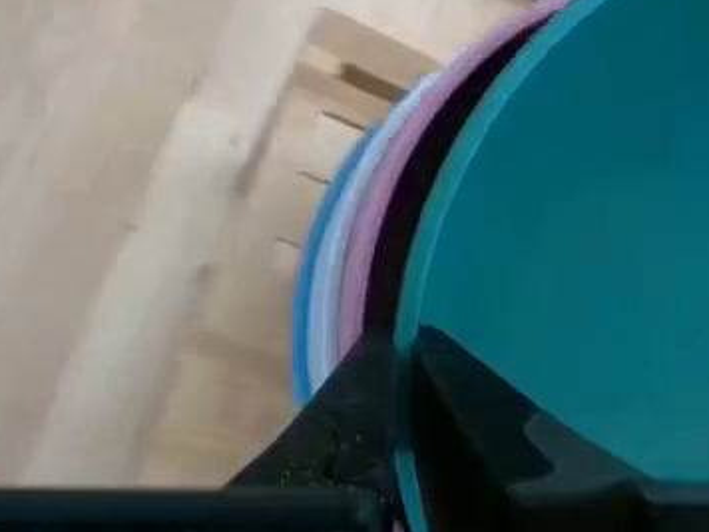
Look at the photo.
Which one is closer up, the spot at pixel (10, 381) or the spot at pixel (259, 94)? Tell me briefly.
The spot at pixel (10, 381) is nearer.

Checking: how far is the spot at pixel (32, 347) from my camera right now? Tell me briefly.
Depth: 13.2 inches.

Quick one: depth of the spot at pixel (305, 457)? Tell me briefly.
The depth is 2.5 inches.

